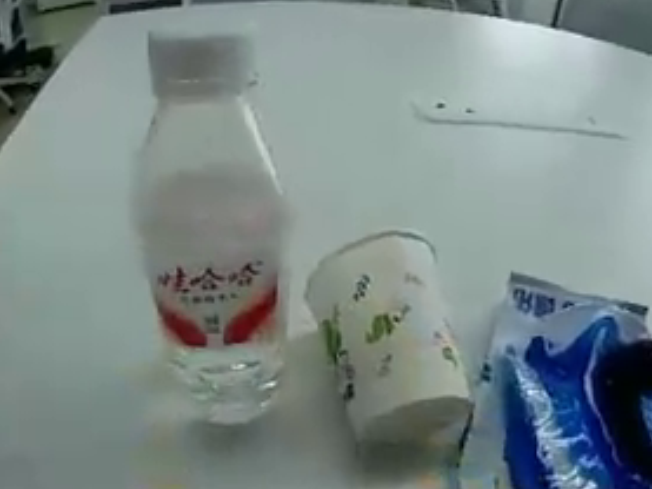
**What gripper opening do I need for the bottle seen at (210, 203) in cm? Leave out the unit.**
4.9

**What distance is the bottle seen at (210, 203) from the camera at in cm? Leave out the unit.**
14.2

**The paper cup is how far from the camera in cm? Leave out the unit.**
21.0

